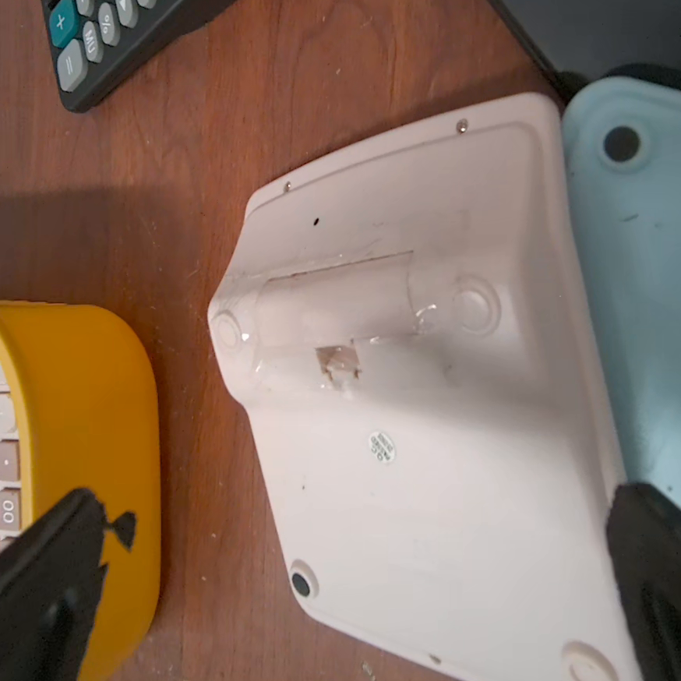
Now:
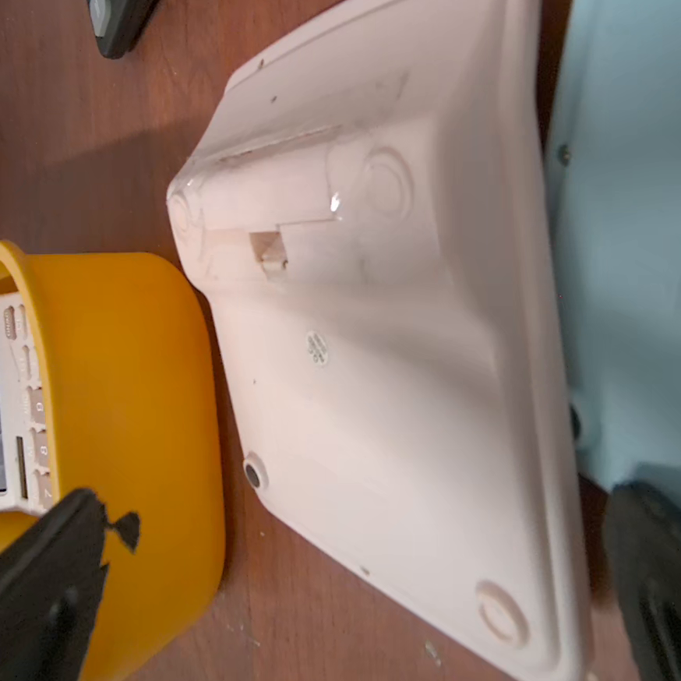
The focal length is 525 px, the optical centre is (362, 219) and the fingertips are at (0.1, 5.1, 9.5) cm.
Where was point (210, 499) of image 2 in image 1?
[153, 539]
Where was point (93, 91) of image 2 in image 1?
[37, 132]
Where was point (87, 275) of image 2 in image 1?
[50, 329]
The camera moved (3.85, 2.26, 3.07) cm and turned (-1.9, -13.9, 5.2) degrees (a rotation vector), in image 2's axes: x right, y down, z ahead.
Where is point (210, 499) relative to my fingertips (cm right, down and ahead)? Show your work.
Match in image 1: (153, 539)
Lens distortion: small
With the camera's turn undone = (153, 539) rotated by (1.9, 13.9, -5.2) degrees = (319, 509)
Disparity in x = 319 − 210 = 109 px
Pixels from centre = 319 − 362 = -43 px
Depth = (focal length × move right − pixels from centre × move ahead) ÷ disparity = (525 × 3.85 − (-43) × 3.07) ÷ 109 = (2021.25 − (-132.01)) ÷ 109 = 2153.26 ÷ 109 = 19.8 cm
Right of the camera ≈ -5.7 cm
Down from the camera ≈ 9.8 cm
From the fingertips = (right, down, depth) − fingertips = (-5.7, 9.8, 19.8) − (0.1, 5.1, 9.5) = (-5.8, 4.7, 10.3) cm
Between the fingers? no
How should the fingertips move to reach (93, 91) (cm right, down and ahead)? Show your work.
Match in image 1: (37, 132)
Lens distortion: small
With the camera's turn undone = (37, 132) rotated by (1.9, 13.9, -5.2) degrees = (185, 146)
Disparity in x = 185 − 93 = 92 px
Pixels from centre = 185 − 362 = -177 px
Depth = (focal length × move right − pixels from centre × move ahead) ÷ disparity = (525 × 3.85 − (-177) × 3.07) ÷ 92 = (2021.25 − (-543.39)) ÷ 92 = 2564.64 ÷ 92 = 27.9 cm
Right of the camera ≈ -14.3 cm
Down from the camera ≈ -6.3 cm
From the fingertips = (right, down, depth) − fingertips = (-14.3, -6.3, 27.9) − (0.1, 5.1, 9.5) = (-14.4, -11.4, 18.4) cm
Between the fingers? no
